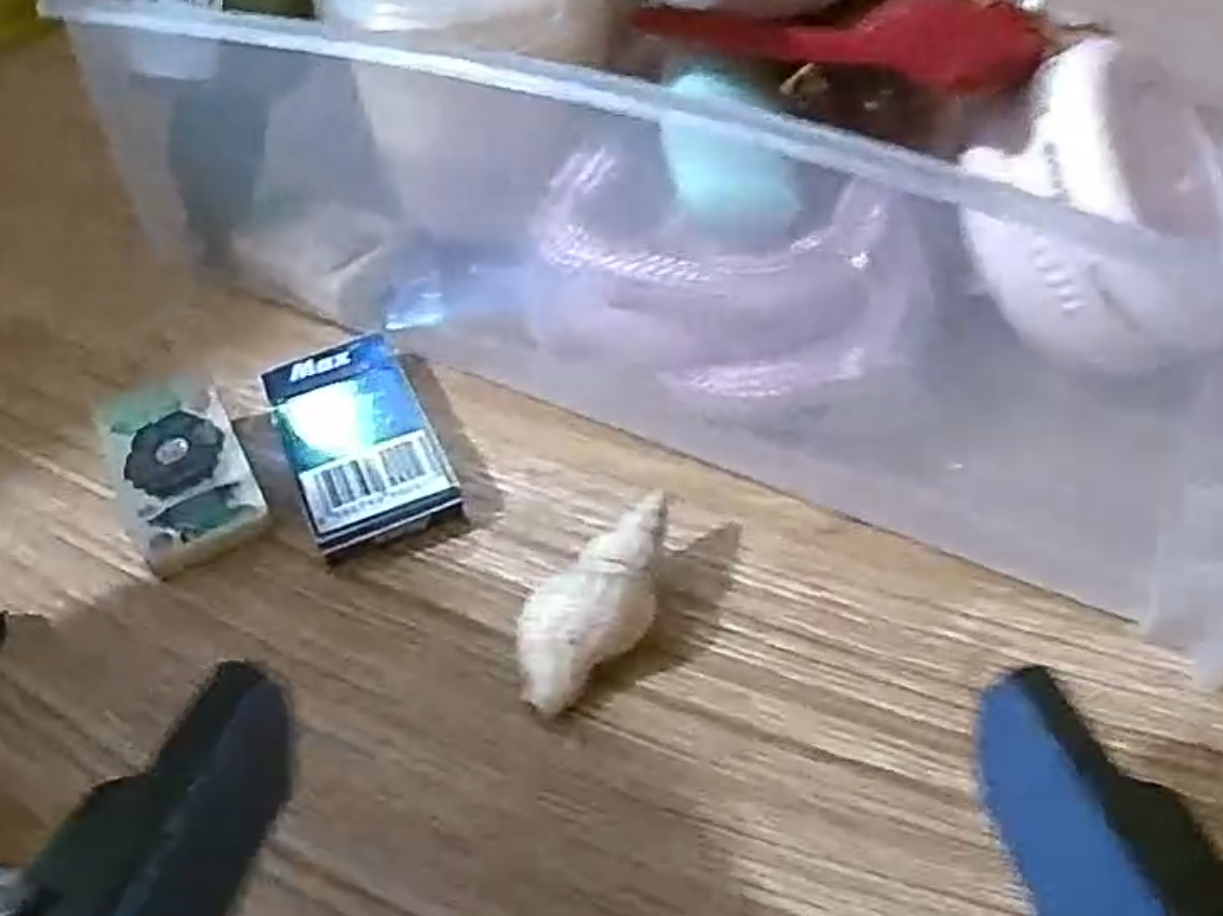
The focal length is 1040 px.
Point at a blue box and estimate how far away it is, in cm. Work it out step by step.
Location: (363, 445)
Endpoints: (288, 472), (429, 420)
Size in the image = √((429 - 288)² + (472 - 420)²) = 150 px
Real size ≈ 2.8 cm
Distance from the camera = focal length · real size / size in the image = 1040 · 2.8 / 150 = 19.4 cm
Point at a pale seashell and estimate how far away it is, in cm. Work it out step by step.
Location: (590, 605)
Endpoints: (521, 678), (665, 541)
Size in the image = √((665 - 521)² + (678 - 541)²) = 199 px
Real size ≈ 3.2 cm
Distance from the camera = focal length · real size / size in the image = 1040 · 3.2 / 199 = 16.7 cm
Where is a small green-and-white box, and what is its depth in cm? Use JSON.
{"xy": [176, 475], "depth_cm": 17.2}
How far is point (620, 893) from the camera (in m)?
0.135
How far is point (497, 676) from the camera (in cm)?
16.0
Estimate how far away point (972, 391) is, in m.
0.144
